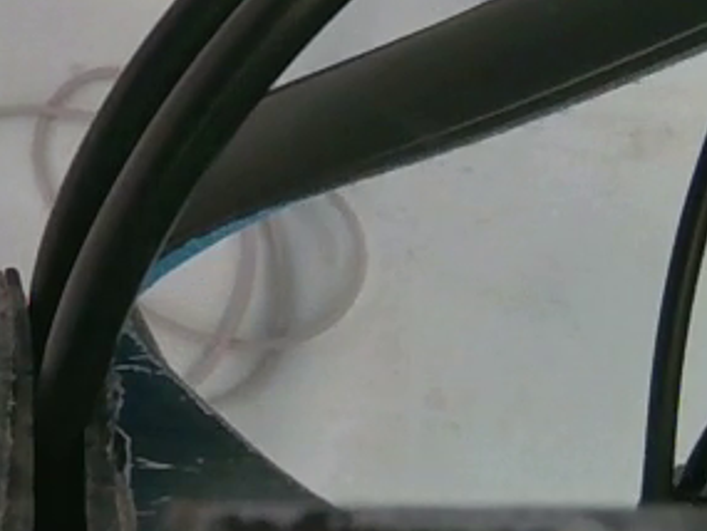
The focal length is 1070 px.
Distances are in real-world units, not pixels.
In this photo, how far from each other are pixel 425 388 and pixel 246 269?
77mm

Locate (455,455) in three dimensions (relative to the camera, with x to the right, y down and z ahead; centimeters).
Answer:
(3.2, 6.4, 39.1)

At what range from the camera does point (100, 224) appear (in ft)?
0.315

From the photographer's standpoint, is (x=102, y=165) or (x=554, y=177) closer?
(x=102, y=165)

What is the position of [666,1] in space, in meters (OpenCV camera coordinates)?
(0.029, -0.026, 0.111)

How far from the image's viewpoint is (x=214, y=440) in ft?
0.296

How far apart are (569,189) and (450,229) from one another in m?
0.041

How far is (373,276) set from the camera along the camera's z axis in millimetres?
399

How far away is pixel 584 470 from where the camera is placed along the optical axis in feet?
1.258

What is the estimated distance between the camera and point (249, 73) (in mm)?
92

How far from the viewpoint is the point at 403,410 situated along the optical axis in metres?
0.395

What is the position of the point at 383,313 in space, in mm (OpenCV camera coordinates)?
(9, 17, 398)

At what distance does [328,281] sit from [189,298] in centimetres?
5.4

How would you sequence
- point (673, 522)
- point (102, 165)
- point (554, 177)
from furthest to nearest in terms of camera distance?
point (554, 177) > point (102, 165) > point (673, 522)

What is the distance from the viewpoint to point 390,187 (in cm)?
40.1

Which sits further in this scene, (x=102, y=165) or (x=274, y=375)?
(x=274, y=375)

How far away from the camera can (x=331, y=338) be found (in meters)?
0.401

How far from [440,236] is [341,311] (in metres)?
0.044

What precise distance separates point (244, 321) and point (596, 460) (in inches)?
4.97

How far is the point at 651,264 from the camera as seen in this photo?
0.383 metres

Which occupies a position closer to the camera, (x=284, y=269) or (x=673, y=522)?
(x=673, y=522)

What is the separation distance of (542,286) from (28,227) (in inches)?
7.79

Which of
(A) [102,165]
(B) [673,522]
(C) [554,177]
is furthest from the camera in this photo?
(C) [554,177]
